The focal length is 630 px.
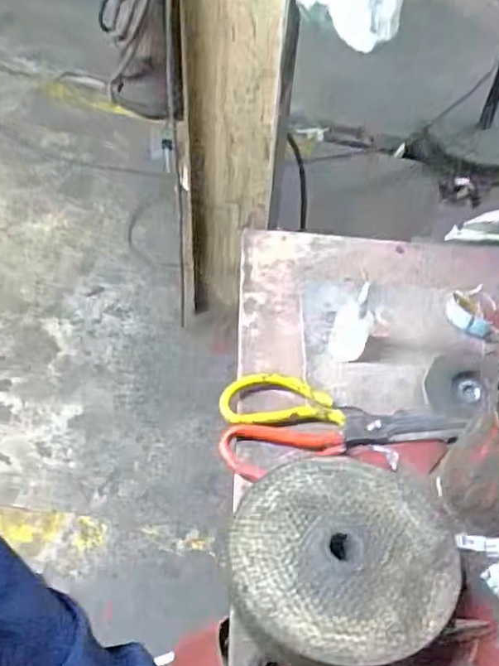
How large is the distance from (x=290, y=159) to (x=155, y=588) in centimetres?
152.5

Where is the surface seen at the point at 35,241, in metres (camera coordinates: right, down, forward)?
(-0.693, -0.285, 2.148)

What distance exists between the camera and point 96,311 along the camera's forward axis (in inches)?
75.71

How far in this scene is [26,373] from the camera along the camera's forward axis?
5.733ft

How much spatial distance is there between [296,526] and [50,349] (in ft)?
4.877

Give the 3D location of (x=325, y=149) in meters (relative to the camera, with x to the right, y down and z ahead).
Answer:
(0.298, -0.696, 2.629)

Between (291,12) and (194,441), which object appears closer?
(291,12)

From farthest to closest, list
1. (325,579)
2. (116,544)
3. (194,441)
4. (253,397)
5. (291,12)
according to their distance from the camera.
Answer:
(194,441), (116,544), (291,12), (253,397), (325,579)

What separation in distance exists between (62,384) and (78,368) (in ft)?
0.218

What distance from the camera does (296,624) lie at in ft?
1.294

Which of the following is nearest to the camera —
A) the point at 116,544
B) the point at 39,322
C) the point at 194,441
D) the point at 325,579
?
the point at 325,579

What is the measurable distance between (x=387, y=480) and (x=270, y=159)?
1.137 meters

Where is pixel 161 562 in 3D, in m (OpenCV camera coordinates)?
(-0.206, 0.535, 1.419)

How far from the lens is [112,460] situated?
1.557m

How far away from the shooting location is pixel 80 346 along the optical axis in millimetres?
1814

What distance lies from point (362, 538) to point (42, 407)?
4.547 feet

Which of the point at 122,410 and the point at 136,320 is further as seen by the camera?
the point at 136,320

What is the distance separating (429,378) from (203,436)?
41.56 inches

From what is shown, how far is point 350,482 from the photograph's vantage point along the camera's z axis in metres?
0.485

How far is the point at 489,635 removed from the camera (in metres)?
0.449

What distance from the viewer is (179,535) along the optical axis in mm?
1452

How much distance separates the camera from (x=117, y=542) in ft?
4.725

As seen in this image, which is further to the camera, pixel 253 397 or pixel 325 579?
pixel 253 397
